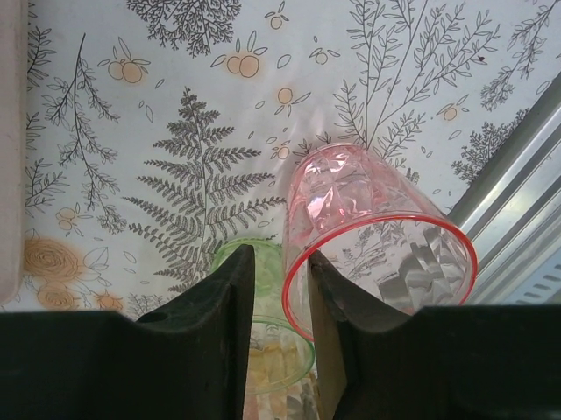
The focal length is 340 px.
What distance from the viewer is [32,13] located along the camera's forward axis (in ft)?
0.514

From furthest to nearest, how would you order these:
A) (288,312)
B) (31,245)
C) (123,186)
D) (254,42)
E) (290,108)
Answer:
(31,245), (123,186), (290,108), (254,42), (288,312)

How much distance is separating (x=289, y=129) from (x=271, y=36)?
0.165ft

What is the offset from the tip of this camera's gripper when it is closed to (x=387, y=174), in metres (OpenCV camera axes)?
(0.052, -0.036, 0.015)

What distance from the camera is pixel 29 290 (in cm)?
25.7

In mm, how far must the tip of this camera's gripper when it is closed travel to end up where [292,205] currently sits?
40

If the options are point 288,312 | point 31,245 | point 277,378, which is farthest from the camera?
point 277,378

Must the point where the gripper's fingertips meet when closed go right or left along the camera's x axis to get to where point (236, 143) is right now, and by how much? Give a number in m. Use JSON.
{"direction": "left", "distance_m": 0.025}

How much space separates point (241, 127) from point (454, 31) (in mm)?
121

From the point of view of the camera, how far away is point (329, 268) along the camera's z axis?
114 millimetres

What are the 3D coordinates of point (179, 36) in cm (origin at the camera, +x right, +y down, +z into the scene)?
(-4.8, -8.5, 16.6)

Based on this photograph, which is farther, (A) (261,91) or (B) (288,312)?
(A) (261,91)

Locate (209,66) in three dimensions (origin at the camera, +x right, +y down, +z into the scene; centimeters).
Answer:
(-3.4, -7.4, 17.5)

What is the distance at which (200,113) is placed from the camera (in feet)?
0.619

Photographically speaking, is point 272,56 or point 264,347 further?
point 264,347

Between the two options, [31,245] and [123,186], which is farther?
[31,245]

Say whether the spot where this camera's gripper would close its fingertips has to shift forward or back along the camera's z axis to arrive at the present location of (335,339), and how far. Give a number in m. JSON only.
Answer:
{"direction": "back", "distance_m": 0.083}

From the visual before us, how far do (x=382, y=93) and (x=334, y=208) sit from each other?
8.8 cm

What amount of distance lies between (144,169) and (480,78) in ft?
0.652

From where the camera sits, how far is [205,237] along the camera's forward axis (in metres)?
0.239

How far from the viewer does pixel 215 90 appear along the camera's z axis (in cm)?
18.2

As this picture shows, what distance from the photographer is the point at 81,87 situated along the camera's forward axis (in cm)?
17.7

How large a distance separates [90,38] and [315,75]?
112 mm

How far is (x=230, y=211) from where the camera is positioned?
0.745 ft

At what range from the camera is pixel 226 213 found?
0.749 feet

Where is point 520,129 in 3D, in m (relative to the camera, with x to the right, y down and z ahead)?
(0.148, -0.049, 0.207)

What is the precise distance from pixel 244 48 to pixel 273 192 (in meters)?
0.086
